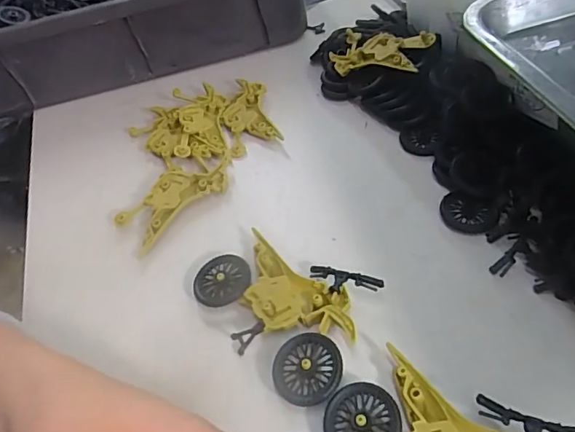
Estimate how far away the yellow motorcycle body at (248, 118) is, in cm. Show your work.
Opposite edges: (242, 79), (264, 140)
Real size ≈ 6.1 cm
Size in pixels = √((264 − 242)² + (140 − 79)²) = 65 px
Focal length ≈ 490 px
Depth = focal length × real size ÷ size in pixels = 490 × 6.1 ÷ 65 = 46.0 cm
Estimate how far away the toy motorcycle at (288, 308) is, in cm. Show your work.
Opposite edges: (198, 271), (353, 341)
Real size ≈ 10.4 cm
Size in pixels = √((353 − 198)² + (341 − 271)²) = 170 px
Depth = focal length × real size ÷ size in pixels = 490 × 10.4 ÷ 170 = 30.0 cm
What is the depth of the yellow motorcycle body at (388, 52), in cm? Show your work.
Opposite edges: (329, 59), (435, 35)
Real size ≈ 10.0 cm
Size in pixels = √((435 − 329)² + (59 − 35)²) = 109 px
Depth = focal length × real size ÷ size in pixels = 490 × 10.0 ÷ 109 = 45.0 cm
